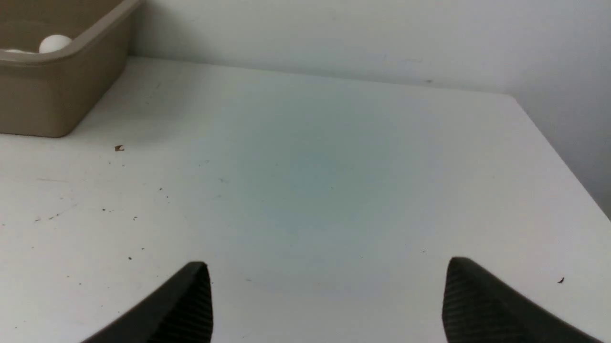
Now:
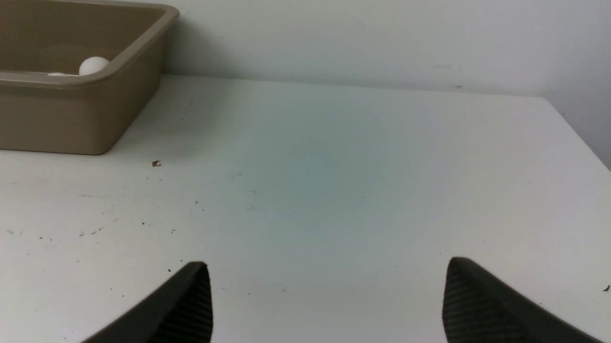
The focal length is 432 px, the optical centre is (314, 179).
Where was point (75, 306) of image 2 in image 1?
[28, 294]
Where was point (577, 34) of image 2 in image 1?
[545, 34]
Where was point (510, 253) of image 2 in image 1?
[473, 246]
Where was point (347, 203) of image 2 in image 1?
[316, 193]
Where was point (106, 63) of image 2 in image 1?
[68, 41]
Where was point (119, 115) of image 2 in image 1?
[81, 96]
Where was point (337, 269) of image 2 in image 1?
[304, 260]
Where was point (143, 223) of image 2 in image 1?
[104, 209]
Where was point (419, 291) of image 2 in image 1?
[384, 282]
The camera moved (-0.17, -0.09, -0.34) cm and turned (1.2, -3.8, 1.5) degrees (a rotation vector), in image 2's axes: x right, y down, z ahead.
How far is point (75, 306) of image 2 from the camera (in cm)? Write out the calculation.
Same point in image 1: (28, 294)
Lens distortion: small
Corrected for the turn = (28, 294) rotated by (-1.2, 3.8, -1.5) degrees = (69, 306)
Shift in x = 69 - 75 = -6 px, too small to triangulate
Depth ≈ 28.4 cm
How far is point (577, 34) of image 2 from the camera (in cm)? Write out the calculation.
Same point in image 1: (545, 34)
Lens distortion: small
Corrected for the turn = (545, 34) rotated by (-1.2, 3.8, -1.5) degrees = (577, 32)
Shift in y = 32 - 34 = -2 px, too small to triangulate
Depth ≈ 53.9 cm
